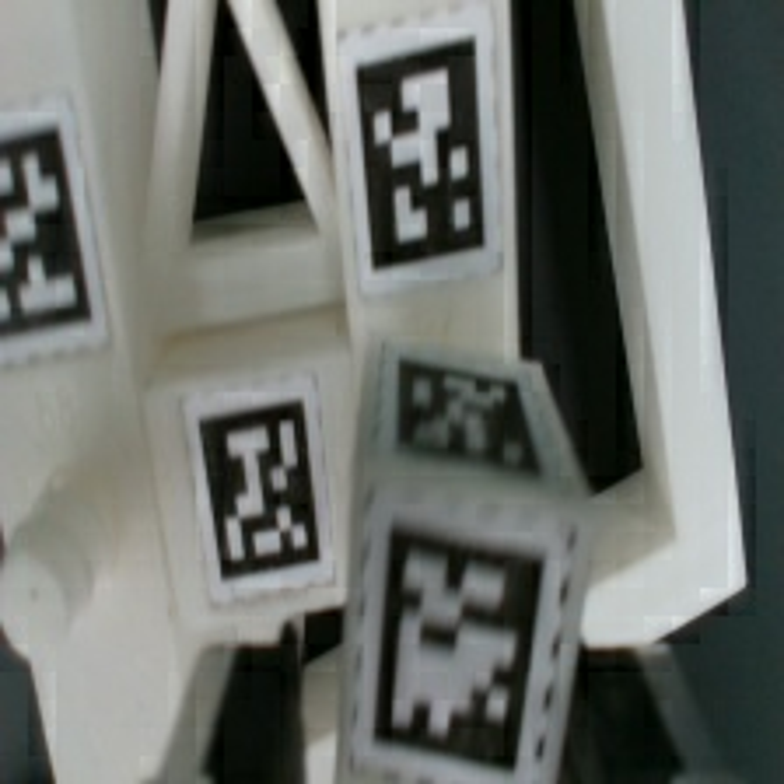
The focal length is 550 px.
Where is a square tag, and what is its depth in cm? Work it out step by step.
Pixel: (418, 92)
Endpoints: (351, 154), (494, 142)
Span in pixels = sqrt((494 - 351)**2 + (154 - 142)**2) = 144 px
Real span ~ 2.4 cm
Distance from the camera = focal length * real span / span in pixels = 550 * 2.4 / 144 = 9.2 cm
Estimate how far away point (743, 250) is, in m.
0.20
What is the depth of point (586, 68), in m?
0.18
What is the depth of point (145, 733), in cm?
11.5
